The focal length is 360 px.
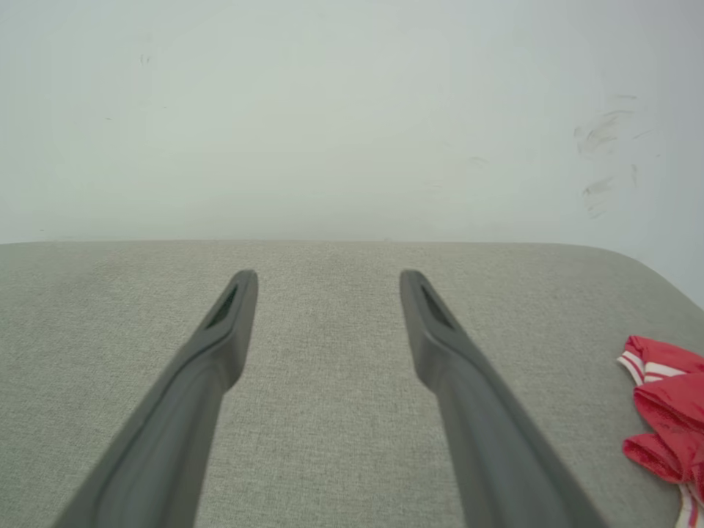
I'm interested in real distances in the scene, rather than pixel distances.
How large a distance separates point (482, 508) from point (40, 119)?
892 millimetres

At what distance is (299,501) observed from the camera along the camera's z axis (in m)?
0.21

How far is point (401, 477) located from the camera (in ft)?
0.75

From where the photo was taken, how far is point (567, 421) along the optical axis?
0.860 feet

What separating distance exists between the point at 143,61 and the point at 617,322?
74.5 centimetres

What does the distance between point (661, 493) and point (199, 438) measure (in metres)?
0.29

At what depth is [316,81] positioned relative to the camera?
0.56 metres

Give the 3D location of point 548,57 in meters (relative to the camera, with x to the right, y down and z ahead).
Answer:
(0.283, -0.298, 0.527)

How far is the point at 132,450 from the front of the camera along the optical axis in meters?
0.06

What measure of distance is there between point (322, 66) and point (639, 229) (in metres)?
0.61

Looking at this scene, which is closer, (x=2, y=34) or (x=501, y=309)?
(x=501, y=309)

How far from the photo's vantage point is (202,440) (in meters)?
0.07

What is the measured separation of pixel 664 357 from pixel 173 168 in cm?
73.0

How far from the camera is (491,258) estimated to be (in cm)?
46.2

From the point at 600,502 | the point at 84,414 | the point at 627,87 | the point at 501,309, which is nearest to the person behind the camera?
the point at 600,502

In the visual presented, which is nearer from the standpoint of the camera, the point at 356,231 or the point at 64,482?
the point at 64,482

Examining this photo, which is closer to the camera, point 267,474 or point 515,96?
point 267,474

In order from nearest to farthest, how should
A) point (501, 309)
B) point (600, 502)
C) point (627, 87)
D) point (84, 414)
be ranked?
point (600, 502)
point (84, 414)
point (501, 309)
point (627, 87)

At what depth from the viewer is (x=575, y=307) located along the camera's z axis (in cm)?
37.1

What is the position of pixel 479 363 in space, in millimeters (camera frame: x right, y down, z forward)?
(27, 21, 79)

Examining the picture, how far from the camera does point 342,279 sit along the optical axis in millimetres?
411

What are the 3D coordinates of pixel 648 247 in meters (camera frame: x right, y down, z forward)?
(0.527, -0.030, 0.665)

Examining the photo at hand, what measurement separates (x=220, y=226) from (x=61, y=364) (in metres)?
0.45
